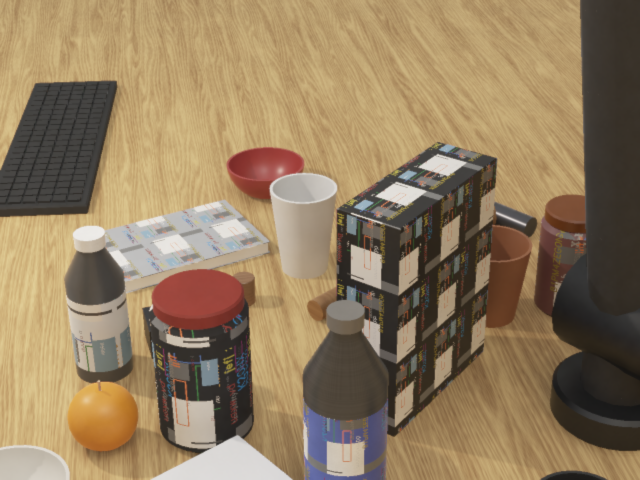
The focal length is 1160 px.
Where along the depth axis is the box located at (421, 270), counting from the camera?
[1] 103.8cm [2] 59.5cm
1
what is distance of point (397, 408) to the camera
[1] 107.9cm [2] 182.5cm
1
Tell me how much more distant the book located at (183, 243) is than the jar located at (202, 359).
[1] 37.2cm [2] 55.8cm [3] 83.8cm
1
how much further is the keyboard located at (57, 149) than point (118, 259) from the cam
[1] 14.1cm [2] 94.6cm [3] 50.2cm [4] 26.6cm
4
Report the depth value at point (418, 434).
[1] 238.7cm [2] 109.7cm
2
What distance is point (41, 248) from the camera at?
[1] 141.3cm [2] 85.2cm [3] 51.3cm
1
